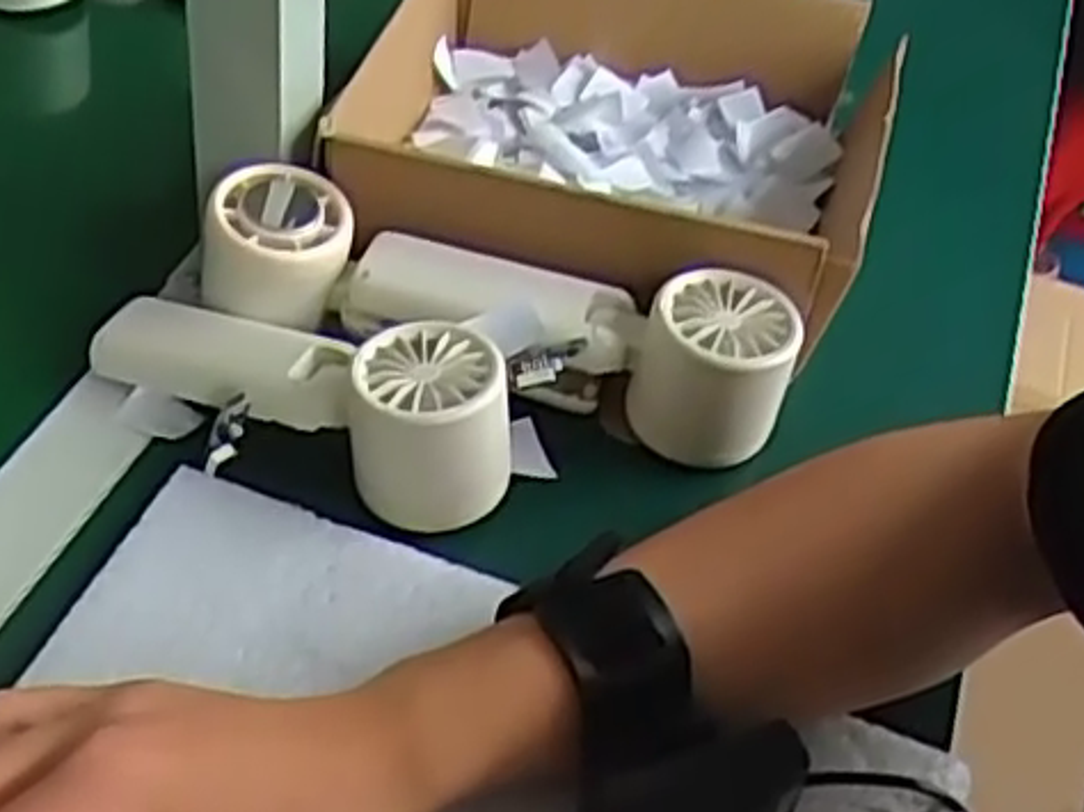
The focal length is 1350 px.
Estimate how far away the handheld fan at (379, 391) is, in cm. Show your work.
Edges: (91, 371), (509, 404)
Physical size ≈ 15.0 cm
Apparent size = √((509 - 91)² + (404 - 371)²) = 419 px
Distance from the camera = focal length × physical size / apparent size = 1350 × 15.0 / 419 = 48.3 cm
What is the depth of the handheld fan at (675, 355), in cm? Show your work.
Edges: (364, 253), (786, 393)
Physical size ≈ 16.8 cm
Apparent size = √((786 - 364)² + (393 - 253)²) = 445 px
Distance from the camera = focal length × physical size / apparent size = 1350 × 16.8 / 445 = 51.0 cm
